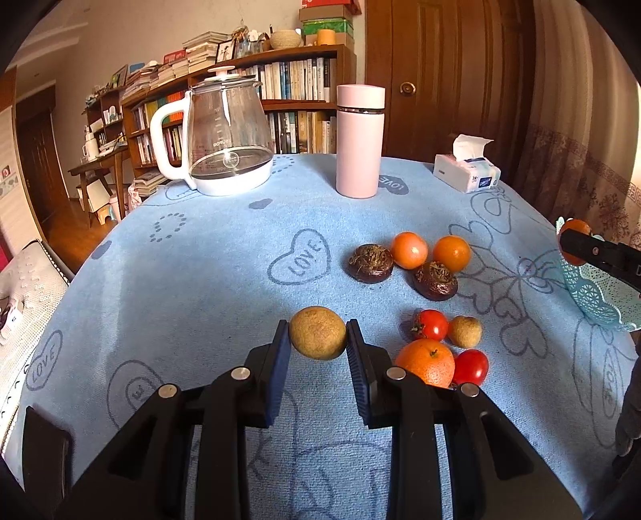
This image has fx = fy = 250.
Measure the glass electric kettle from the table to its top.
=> 171 mm
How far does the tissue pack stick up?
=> 85 mm
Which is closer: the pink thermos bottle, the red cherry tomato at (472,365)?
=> The red cherry tomato
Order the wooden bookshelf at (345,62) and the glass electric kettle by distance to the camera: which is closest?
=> The glass electric kettle
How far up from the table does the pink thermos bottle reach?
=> 147 mm
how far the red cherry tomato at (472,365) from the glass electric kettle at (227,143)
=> 381 mm
